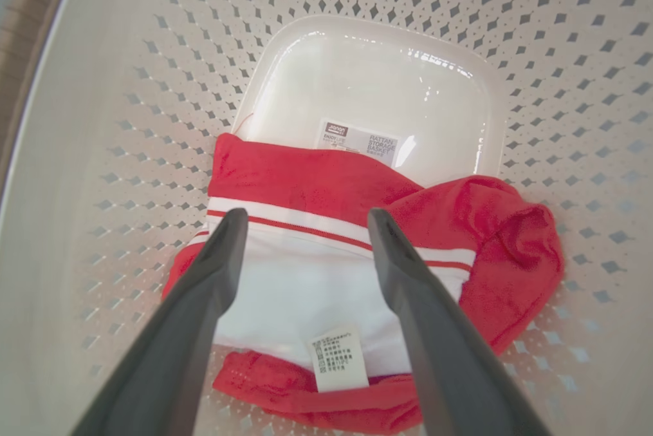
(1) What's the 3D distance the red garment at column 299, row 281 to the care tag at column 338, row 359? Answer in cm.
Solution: About 4.3 centimeters.
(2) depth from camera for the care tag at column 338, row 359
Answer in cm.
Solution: Approximately 16.0 centimeters.
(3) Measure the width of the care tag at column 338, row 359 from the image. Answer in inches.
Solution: Just about 1.0 inches.
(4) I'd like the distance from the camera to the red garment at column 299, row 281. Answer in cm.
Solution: It's 17.0 centimeters away.
